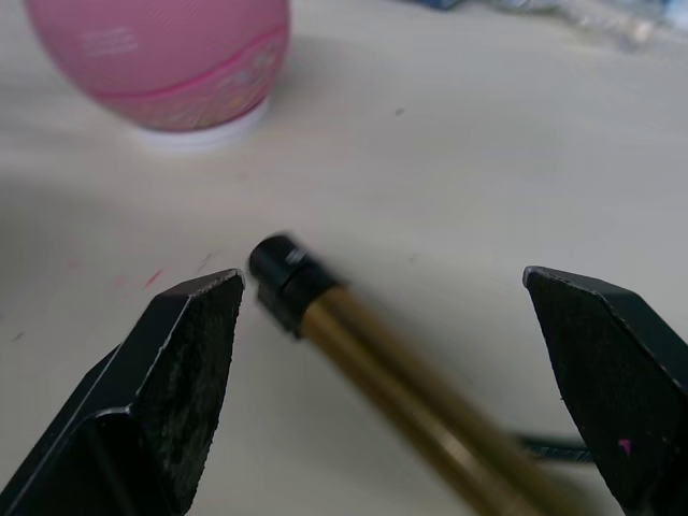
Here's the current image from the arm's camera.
The depth of the surface at (260, 84) is 31 cm.
The camera is separated from the surface at (174, 300) by 7 cm.
Weighing the surface at (638, 445) against the surface at (173, 139) for camera distance, the nearer is the surface at (638, 445).
The camera's distance to the surface at (296, 325) comes out to 20 cm.
In camera coordinates, the surface at (282, 329) has a depth of 23 cm.
The surface at (278, 254) lies at roughly 22 cm from the camera.
